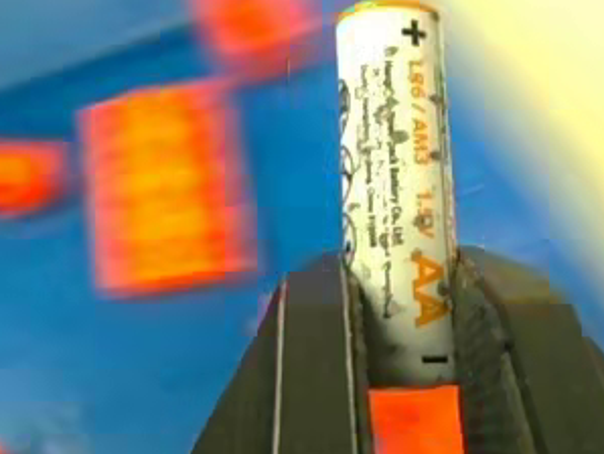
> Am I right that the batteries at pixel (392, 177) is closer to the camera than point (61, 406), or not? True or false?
true
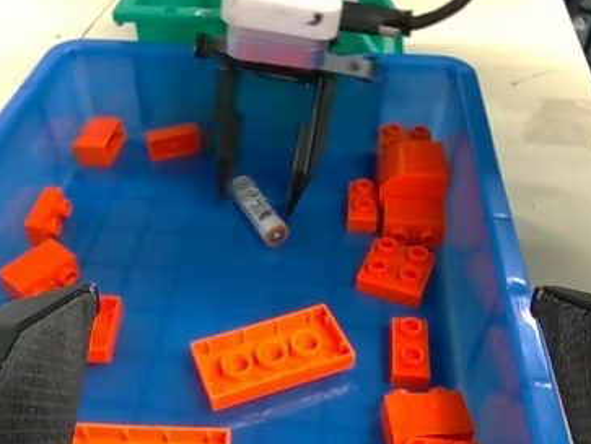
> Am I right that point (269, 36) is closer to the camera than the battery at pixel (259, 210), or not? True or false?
true
